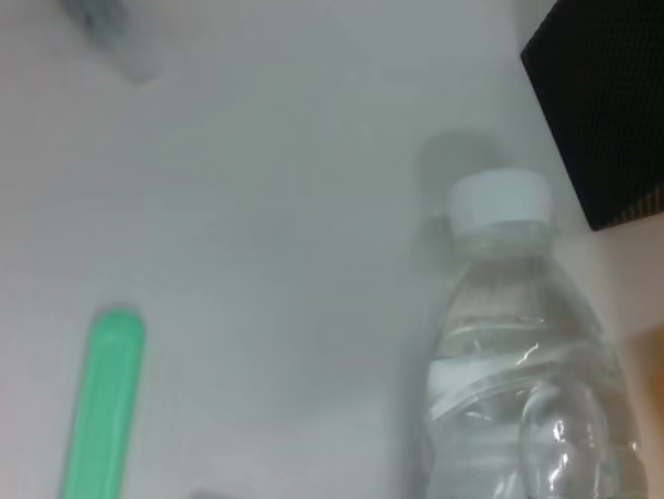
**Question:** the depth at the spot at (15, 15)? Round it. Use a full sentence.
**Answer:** The z-distance from the camera to the spot at (15, 15) is 31 centimeters.

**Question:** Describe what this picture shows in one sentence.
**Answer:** A clear plastic bottle with a white cap lies on a pale surface, with a long green object to its left and a black textured object in the upper right corner.

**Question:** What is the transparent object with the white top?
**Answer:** A plastic bottle

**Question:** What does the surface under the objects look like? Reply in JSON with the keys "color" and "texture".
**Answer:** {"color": "light grey", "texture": "smooth"}

